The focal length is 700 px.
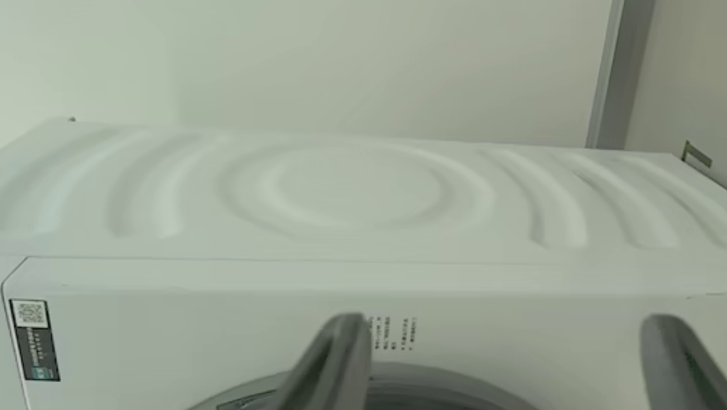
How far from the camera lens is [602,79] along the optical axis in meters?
1.074

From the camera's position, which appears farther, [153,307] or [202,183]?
[202,183]

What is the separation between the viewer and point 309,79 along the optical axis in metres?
1.095

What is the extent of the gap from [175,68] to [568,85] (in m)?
0.579

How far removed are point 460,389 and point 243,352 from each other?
0.162m

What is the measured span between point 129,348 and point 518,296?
28.0cm

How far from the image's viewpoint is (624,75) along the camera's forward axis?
1099 mm

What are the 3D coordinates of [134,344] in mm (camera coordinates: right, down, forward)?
(-158, 98, 505)

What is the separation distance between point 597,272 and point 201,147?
487 millimetres

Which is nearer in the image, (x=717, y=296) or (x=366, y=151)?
(x=717, y=296)

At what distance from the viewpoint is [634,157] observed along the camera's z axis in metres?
0.936

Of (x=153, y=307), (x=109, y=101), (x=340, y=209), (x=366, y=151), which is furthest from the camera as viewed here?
(x=109, y=101)

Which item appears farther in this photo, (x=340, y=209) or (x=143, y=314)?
(x=340, y=209)

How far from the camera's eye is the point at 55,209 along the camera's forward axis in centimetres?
62.6

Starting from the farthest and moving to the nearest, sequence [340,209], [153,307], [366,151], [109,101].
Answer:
[109,101], [366,151], [340,209], [153,307]

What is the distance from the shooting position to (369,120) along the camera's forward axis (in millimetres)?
1105

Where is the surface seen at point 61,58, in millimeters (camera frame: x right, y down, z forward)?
(-419, -199, 1103)

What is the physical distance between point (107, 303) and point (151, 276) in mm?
34

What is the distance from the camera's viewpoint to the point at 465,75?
1.082 m

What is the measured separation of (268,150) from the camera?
85.4 centimetres

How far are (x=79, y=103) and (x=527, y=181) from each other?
68.7 centimetres

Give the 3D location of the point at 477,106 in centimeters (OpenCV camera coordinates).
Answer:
(17.7, -15.1, 109.6)

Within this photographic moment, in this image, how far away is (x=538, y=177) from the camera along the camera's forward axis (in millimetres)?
830
